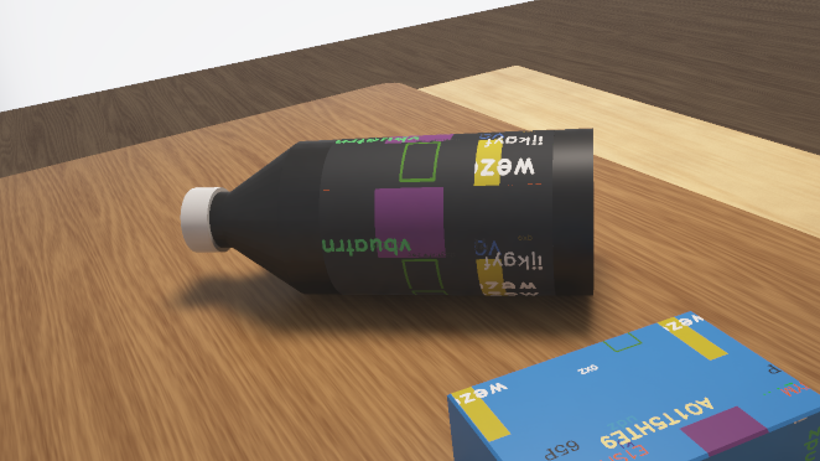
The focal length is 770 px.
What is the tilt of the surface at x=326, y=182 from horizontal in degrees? 41 deg
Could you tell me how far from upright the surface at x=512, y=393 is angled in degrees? 90 deg
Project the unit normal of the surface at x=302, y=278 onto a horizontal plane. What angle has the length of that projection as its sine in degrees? 66 deg
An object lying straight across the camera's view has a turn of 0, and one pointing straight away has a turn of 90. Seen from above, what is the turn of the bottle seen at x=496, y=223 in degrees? 11 deg
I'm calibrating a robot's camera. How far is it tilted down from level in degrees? 25 deg
